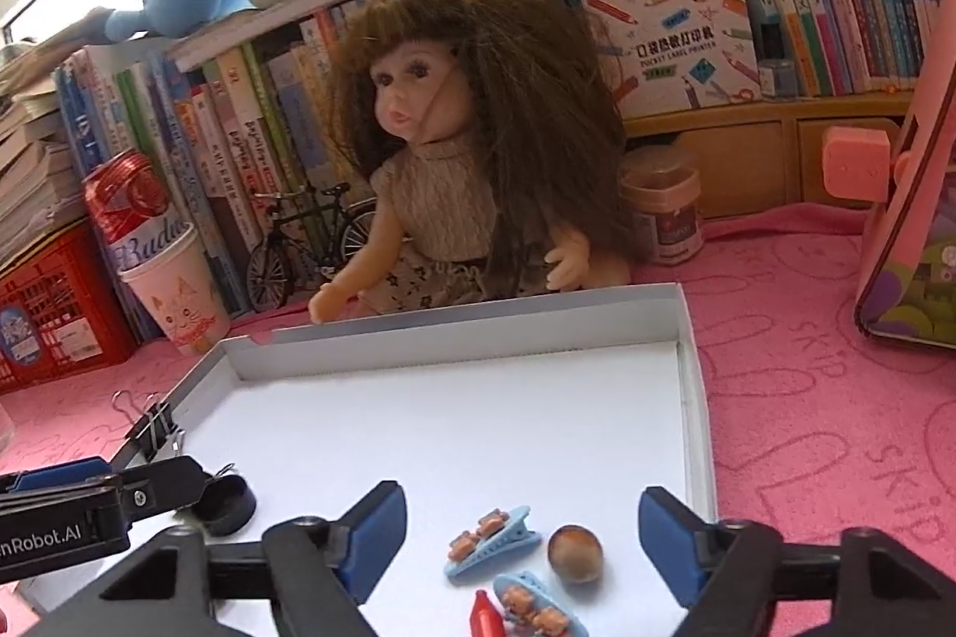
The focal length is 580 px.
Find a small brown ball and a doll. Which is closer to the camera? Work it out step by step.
Small brown ball: at (575, 555), depth ≈ 18.7 cm
Doll: at (472, 102), depth ≈ 31.1 cm
Comparison: 18.7 < 31.1
Answer: small brown ball
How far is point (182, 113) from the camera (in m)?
0.42
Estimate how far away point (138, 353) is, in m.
0.49
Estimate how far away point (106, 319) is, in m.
0.47
